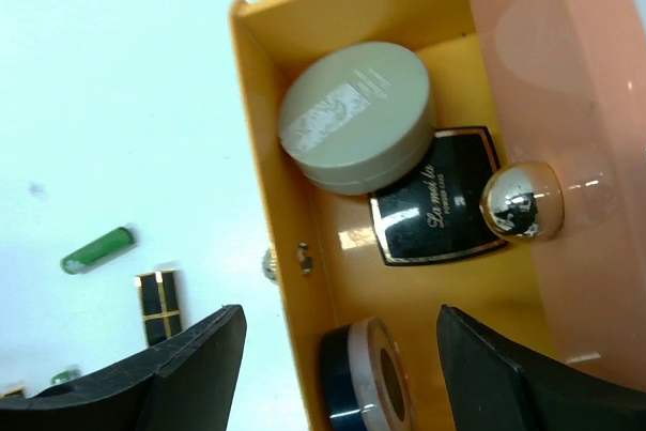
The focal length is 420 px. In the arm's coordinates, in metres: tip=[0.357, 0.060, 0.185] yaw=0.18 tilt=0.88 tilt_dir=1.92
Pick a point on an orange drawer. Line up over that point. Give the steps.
Orange drawer: at (301, 354)
Spot straight below the gripper: (371, 295)
Offset right in the picture ≈ -0.021 m
Offset up in the picture ≈ -0.020 m
Picture right, in the arm's axes = (cos(yaw), sin(yaw)) = (cos(0.18), sin(0.18)) = (0.984, 0.179)
Picture up, in the arm's axes = (-sin(yaw), cos(yaw)) = (-0.179, 0.984)
Move = offset right × picture right + offset up × picture up = -0.021 × (0.984, 0.179) + (-0.020) × (-0.179, 0.984) = (-0.017, -0.023) m
Target = tip + move = (0.357, 0.060) + (-0.017, -0.023) = (0.340, 0.037) m
Distance to move = √((-0.017)² + (-0.023)²) = 0.029 m
Lined up to begin with (within 0.02 m)? 0.029 ≥ 0.02, so no
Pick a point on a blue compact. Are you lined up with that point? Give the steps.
Blue compact: at (366, 401)
Spot straight below the gripper: (371, 295)
Offset right in the picture ≈ 0.005 m
Offset up in the picture ≈ -0.039 m
Picture right, in the arm's axes = (cos(yaw), sin(yaw)) = (cos(0.18), sin(0.18)) = (0.984, 0.179)
Picture up, in the arm's axes = (-sin(yaw), cos(yaw)) = (-0.179, 0.984)
Move = offset right × picture right + offset up × picture up = 0.005 × (0.984, 0.179) + (-0.039) × (-0.179, 0.984) = (0.012, -0.037) m
Target = tip + move = (0.357, 0.060) + (0.012, -0.037) = (0.369, 0.023) m
Distance to move = √(0.012² + (-0.037)²) = 0.039 m
Lined up (within 0.02 m)? 0.039 ≥ 0.02, so no
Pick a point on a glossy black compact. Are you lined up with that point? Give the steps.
Glossy black compact: at (433, 219)
Spot straight below the gripper: (371, 295)
Offset right in the picture ≈ 0.033 m
Offset up in the picture ≈ 0.039 m
Picture right, in the arm's axes = (cos(yaw), sin(yaw)) = (cos(0.18), sin(0.18)) = (0.984, 0.179)
Picture up, in the arm's axes = (-sin(yaw), cos(yaw)) = (-0.179, 0.984)
Move = offset right × picture right + offset up × picture up = 0.033 × (0.984, 0.179) + 0.039 × (-0.179, 0.984) = (0.025, 0.044) m
Target = tip + move = (0.357, 0.060) + (0.025, 0.044) = (0.382, 0.104) m
Distance to move = √(0.025² + 0.044²) = 0.051 m
Lined up (within 0.02 m)? 0.051 ≥ 0.02, so no
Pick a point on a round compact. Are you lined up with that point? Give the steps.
Round compact: at (355, 117)
Spot straight below the gripper: (371, 295)
Offset right in the picture ≈ -0.001 m
Offset up in the picture ≈ 0.084 m
Picture right, in the arm's axes = (cos(yaw), sin(yaw)) = (cos(0.18), sin(0.18)) = (0.984, 0.179)
Picture up, in the arm's axes = (-sin(yaw), cos(yaw)) = (-0.179, 0.984)
Move = offset right × picture right + offset up × picture up = -0.001 × (0.984, 0.179) + 0.084 × (-0.179, 0.984) = (-0.016, 0.082) m
Target = tip + move = (0.357, 0.060) + (-0.016, 0.082) = (0.341, 0.142) m
Distance to move = √((-0.016)² + 0.082²) = 0.084 m
Lined up (within 0.02 m)? 0.084 ≥ 0.02, so no
